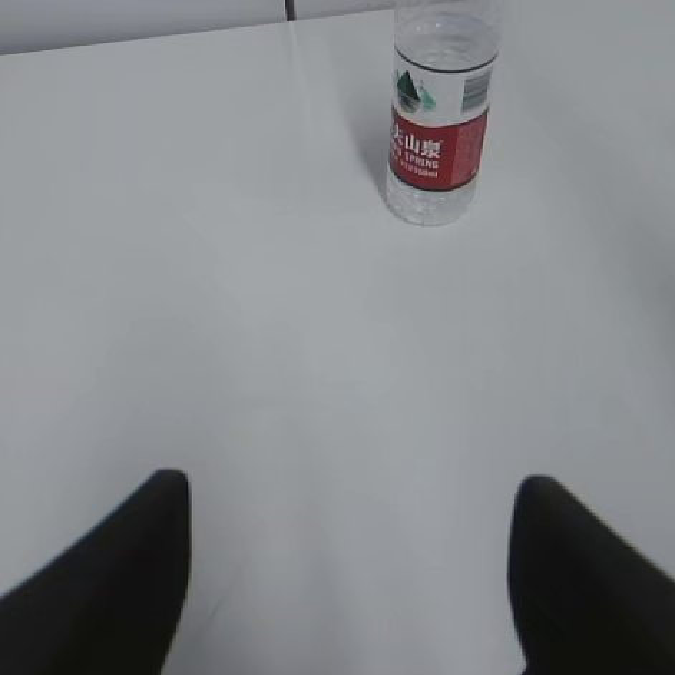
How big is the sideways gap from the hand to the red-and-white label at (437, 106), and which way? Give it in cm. 4.9 centimetres right
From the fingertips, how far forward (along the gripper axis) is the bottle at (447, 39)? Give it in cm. 31.7 centimetres
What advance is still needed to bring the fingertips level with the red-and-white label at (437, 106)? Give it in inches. 12.8 inches
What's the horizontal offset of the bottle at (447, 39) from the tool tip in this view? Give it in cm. 5.2 centimetres right
